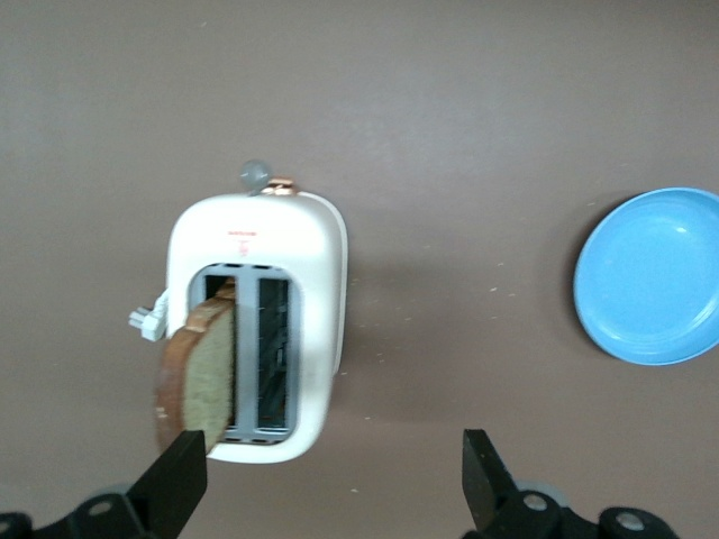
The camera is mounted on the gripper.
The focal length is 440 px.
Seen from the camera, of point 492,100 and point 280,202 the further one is point 492,100.
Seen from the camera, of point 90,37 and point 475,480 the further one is point 90,37.
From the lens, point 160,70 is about 45.4cm away.
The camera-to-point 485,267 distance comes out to 49.1cm.
